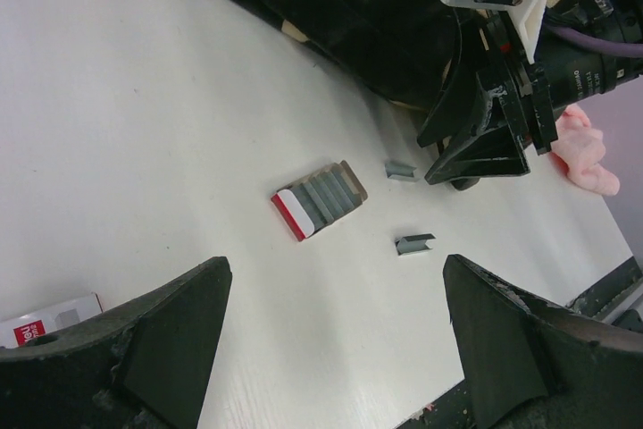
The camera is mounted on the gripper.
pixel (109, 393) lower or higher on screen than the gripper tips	lower
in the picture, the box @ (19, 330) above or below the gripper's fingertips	below
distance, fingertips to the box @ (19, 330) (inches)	6
